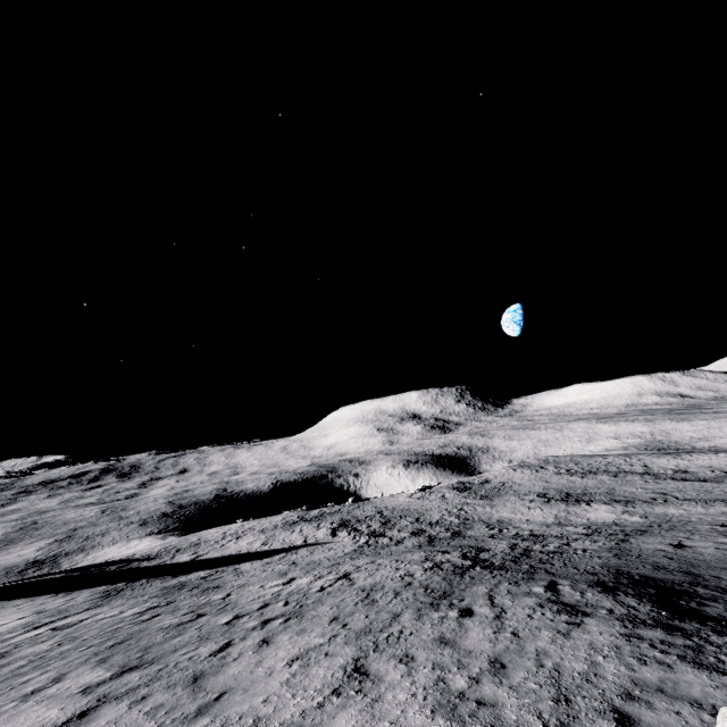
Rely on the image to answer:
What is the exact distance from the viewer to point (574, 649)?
7.43m

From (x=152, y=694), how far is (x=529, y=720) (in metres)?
7.84

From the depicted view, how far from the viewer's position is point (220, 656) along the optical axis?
9688mm

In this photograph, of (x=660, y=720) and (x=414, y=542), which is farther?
(x=414, y=542)

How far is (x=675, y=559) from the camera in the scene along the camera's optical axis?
45.3 feet

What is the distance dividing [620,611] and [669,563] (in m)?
6.27

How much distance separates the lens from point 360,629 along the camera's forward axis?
33.1 ft

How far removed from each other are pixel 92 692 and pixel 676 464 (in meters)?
62.9

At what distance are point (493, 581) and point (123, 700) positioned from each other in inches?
451

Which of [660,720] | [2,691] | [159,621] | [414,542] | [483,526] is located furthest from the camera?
[483,526]

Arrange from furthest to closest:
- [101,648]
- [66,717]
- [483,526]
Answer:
1. [483,526]
2. [101,648]
3. [66,717]

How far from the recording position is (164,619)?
14.3 m

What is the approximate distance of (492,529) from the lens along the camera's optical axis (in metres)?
28.7

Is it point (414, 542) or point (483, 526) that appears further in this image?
point (483, 526)

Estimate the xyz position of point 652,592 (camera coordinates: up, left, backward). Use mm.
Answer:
(-6484, -8189, -10297)

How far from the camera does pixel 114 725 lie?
6.97 meters

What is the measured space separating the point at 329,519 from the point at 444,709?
4022 centimetres

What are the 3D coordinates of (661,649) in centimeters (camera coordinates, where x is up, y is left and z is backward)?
(-554, -578, -705)

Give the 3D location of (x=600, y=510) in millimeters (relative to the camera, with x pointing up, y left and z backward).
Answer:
(-12413, -19985, -30672)

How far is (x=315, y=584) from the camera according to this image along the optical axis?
54.2ft

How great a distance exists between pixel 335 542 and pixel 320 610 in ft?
68.5

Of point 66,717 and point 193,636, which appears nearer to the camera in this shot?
point 66,717

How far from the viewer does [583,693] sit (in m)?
5.89
